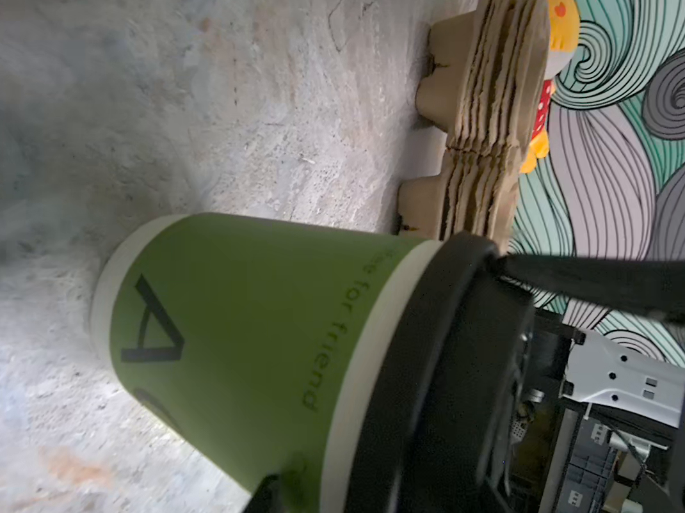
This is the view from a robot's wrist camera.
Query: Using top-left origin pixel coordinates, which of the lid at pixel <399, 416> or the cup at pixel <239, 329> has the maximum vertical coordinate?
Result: The lid.
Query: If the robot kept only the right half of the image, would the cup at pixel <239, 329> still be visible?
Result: No.
